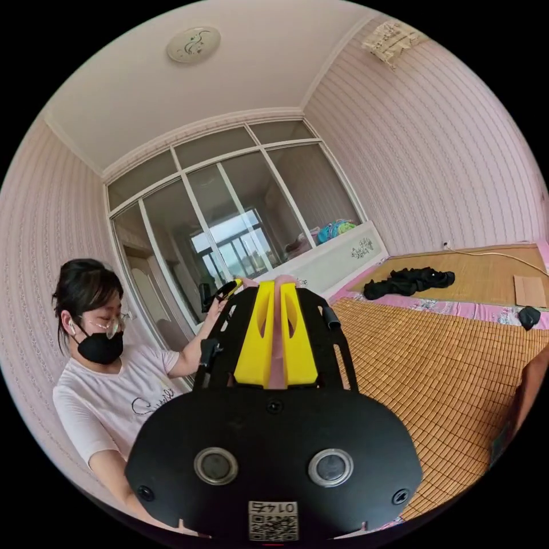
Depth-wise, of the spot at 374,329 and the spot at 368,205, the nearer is the spot at 374,329.
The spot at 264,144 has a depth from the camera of 1.7 meters.
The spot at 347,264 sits 1.8 meters from the camera.
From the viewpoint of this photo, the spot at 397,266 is 1.5 meters away.
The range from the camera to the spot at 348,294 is 1.6 meters.
